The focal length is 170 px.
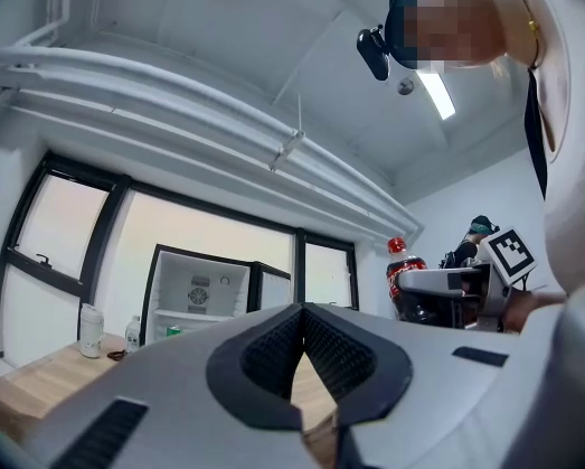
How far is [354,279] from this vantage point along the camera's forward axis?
2.097 metres

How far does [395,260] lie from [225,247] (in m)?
1.379

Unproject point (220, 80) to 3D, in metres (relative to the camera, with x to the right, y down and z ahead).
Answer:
(-0.782, -1.616, 1.287)

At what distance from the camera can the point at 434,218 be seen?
7.105ft

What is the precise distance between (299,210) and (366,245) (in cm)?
113.0

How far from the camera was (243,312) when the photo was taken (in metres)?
0.683

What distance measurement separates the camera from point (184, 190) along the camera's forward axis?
3.904ft

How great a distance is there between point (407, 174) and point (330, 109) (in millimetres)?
1937

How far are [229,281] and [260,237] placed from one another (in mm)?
775

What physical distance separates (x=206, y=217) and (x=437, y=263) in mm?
3001

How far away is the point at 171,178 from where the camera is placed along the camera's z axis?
1030 mm

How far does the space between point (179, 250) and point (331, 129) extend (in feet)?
7.707

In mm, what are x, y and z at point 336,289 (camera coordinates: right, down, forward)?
(503, 646, 1911)

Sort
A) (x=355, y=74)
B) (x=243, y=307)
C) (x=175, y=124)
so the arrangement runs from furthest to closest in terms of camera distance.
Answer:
1. (x=355, y=74)
2. (x=175, y=124)
3. (x=243, y=307)

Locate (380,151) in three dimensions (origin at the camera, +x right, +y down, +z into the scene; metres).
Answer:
(1.455, -1.336, 2.363)

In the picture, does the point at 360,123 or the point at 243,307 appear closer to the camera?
the point at 243,307

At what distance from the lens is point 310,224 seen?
5.682ft

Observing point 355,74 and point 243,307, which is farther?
point 355,74

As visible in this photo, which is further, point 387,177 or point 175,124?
point 387,177

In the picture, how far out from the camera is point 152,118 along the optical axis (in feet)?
2.429

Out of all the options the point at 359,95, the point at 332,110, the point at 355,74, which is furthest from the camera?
the point at 332,110

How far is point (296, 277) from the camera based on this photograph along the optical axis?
1.617 metres

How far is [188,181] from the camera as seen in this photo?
1074 millimetres
